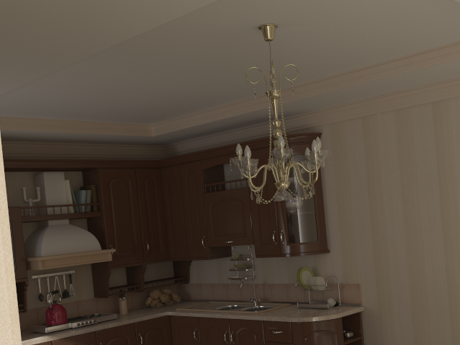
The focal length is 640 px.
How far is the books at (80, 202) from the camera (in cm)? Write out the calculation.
Opposite edges: (79, 189), (79, 212)
Physical size ~ 21.5 cm
Size in the image = 212 - 189 = 23 px
Depth = focal length * physical size / size in the image = 640 * 21.5 / 23 = 598.3 cm
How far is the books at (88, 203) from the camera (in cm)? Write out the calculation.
Opposite edges: (87, 185), (91, 212)
Physical size ~ 25.9 cm
Size in the image = sqrt((91 - 87)**2 + (212 - 185)**2) = 27 px
Depth = focal length * physical size / size in the image = 640 * 25.9 / 27 = 613.9 cm
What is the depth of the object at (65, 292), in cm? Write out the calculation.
Opposite edges: (63, 274), (68, 297)
Physical size ~ 21.5 cm
Size in the image = sqrt((68 - 63)**2 + (297 - 274)**2) = 24 px
Depth = focal length * physical size / size in the image = 640 * 21.5 / 24 = 573.3 cm
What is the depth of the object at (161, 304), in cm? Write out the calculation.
Opposite edges: (145, 302), (179, 302)
Physical size ~ 34.6 cm
Size in the image = 179 - 145 = 34 px
Depth = focal length * physical size / size in the image = 640 * 34.6 / 34 = 651.3 cm
